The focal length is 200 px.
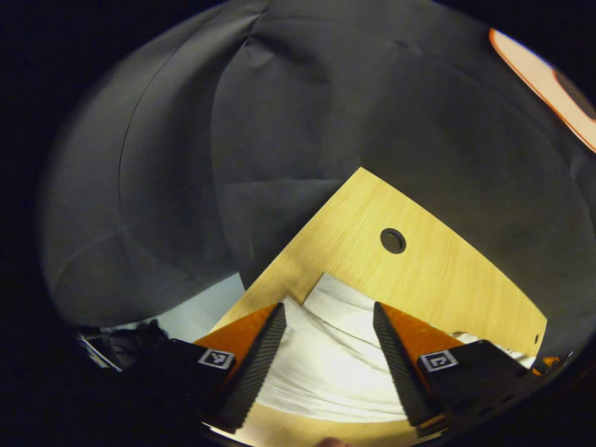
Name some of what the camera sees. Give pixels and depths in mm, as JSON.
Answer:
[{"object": "wooden table", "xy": [431, 267], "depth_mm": 302}]

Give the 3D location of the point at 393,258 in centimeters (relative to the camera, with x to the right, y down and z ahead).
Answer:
(16.0, 6.8, 30.3)

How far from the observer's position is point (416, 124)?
27.2 centimetres

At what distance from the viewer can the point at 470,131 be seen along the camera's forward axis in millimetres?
203

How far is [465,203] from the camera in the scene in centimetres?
31.8

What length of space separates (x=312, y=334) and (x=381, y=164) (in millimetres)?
390

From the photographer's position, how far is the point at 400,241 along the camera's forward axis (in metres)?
0.33

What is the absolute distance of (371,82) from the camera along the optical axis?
246 millimetres

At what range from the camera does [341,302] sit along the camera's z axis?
0.801 feet

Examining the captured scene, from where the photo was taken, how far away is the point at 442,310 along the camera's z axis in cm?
25.0

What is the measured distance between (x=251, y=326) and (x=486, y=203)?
47.1 centimetres

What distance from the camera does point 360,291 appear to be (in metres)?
0.26

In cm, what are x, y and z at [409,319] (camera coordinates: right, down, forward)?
(7.0, 7.2, 10.1)

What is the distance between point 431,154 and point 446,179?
0.07m

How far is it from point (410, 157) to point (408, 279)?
27.3cm

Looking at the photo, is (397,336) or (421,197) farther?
(421,197)

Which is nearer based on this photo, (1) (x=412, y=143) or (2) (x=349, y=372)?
(2) (x=349, y=372)

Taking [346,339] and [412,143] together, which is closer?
[346,339]
